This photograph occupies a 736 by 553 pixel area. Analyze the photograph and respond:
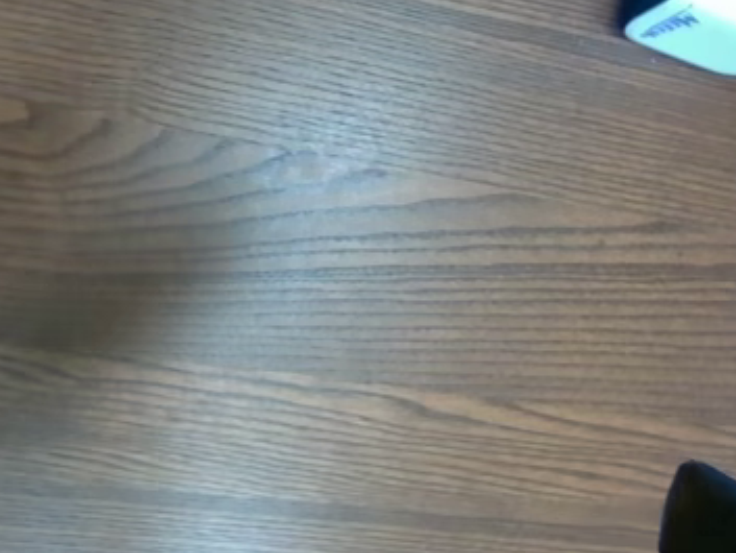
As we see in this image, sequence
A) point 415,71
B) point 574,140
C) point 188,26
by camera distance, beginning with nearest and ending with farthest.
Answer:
1. point 188,26
2. point 415,71
3. point 574,140

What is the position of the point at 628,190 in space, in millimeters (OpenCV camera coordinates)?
(152, -51, 414)

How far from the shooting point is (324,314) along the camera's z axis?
1.228 ft

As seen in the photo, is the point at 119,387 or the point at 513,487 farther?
the point at 513,487

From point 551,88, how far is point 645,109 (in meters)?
0.061

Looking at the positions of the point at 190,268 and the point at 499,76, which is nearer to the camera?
the point at 190,268

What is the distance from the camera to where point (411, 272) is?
38.5cm

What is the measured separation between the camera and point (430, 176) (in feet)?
1.246

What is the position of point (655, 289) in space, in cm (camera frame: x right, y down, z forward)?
(17.2, 0.7, 42.9)

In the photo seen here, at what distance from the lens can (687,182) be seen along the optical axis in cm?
42.4

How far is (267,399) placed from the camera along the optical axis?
372 millimetres

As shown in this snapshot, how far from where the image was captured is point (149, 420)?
356 mm

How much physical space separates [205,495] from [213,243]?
0.461 ft

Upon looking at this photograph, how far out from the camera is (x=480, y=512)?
1.374ft

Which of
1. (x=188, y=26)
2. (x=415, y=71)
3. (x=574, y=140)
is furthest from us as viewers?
(x=574, y=140)

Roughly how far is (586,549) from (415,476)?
128 millimetres

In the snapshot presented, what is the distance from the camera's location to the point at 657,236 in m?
0.424

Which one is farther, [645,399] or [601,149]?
[645,399]

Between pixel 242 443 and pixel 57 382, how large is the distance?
0.105 m

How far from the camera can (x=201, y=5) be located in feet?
1.094

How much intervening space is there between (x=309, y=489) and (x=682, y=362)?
24.4 cm

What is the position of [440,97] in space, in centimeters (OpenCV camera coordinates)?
(3.9, -9.8, 37.5)

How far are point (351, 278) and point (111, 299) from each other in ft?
0.423
